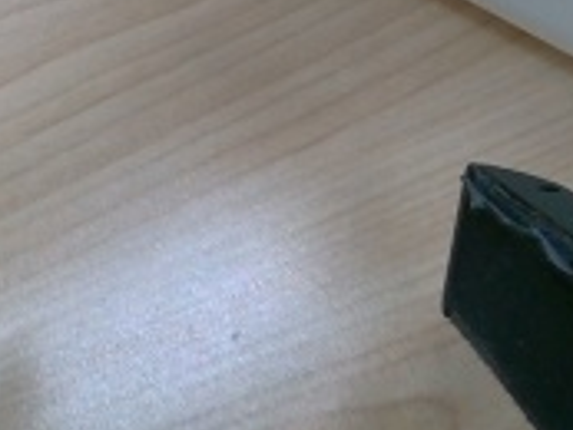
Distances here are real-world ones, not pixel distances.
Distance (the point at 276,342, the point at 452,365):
0.031 m
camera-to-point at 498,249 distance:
0.096 m
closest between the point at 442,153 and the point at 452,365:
the point at 452,365
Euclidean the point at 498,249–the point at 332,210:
0.049 m
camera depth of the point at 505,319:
0.096 m
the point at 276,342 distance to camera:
0.128 m
